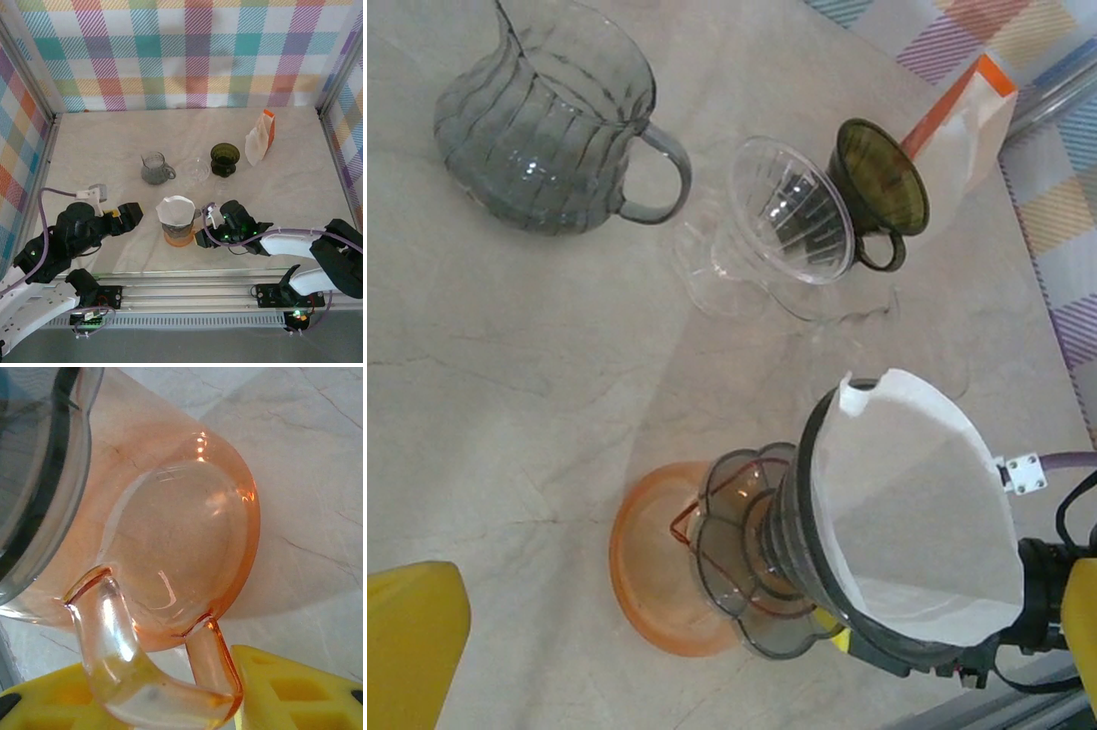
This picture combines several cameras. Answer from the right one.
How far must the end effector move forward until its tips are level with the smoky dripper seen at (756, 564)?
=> It's 0.123 m.
